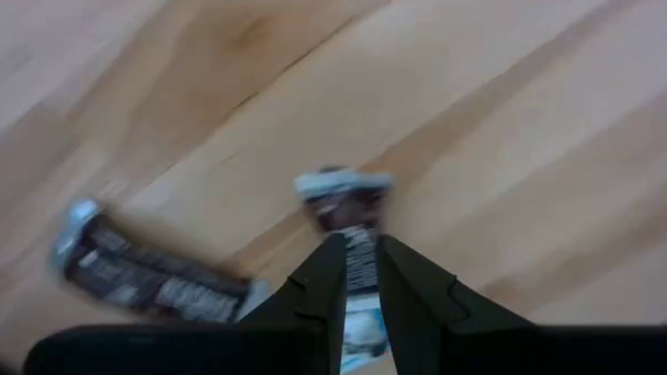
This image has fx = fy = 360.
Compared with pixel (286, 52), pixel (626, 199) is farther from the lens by 0.040 m.
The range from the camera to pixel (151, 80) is 0.119 m.
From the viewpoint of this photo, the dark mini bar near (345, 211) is 0.133 m away.
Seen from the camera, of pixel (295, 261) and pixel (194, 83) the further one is pixel (295, 261).
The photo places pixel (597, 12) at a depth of 0.123 m.
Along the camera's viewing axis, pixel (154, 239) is 0.146 m out.
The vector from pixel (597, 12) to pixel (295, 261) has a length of 0.147 m.
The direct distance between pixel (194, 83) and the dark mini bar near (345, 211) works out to 0.069 m.
